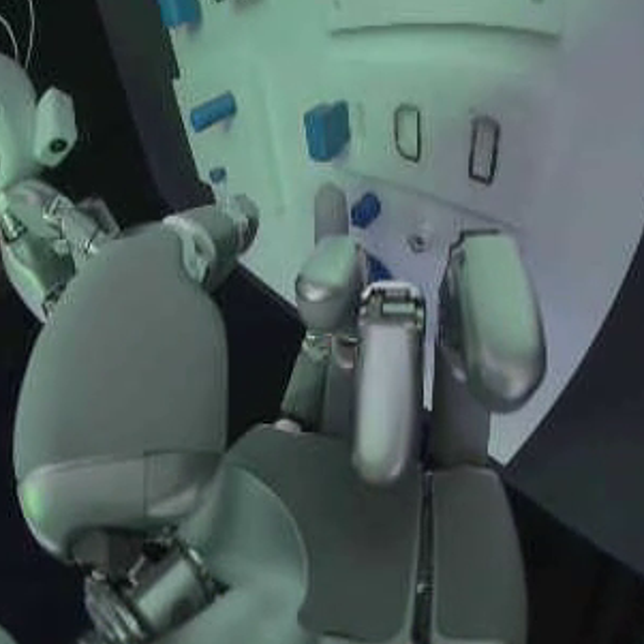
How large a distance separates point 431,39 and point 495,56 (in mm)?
28

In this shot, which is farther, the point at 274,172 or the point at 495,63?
the point at 274,172

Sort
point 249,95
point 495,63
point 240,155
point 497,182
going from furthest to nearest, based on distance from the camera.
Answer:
point 240,155 → point 249,95 → point 497,182 → point 495,63

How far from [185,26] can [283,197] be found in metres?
0.156

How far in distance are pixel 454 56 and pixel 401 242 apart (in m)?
0.087

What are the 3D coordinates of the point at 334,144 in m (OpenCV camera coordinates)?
(0.008, -0.072, 0.137)

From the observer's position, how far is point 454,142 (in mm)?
112

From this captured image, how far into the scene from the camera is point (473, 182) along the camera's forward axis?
0.116 meters

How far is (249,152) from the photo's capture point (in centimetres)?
20.6

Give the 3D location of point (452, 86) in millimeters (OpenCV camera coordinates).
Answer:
(59, -75, 100)

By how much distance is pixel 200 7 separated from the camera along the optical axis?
0.153m

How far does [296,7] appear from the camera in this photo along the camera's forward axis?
117 millimetres

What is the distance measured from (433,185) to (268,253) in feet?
0.583

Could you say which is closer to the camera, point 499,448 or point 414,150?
point 414,150

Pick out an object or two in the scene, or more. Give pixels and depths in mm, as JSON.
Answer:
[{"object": "small blue peg", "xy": [364, 206], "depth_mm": 157}]

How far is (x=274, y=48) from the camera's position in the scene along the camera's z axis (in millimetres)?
140

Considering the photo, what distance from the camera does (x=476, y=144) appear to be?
10.7 cm

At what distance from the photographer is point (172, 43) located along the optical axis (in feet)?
0.636
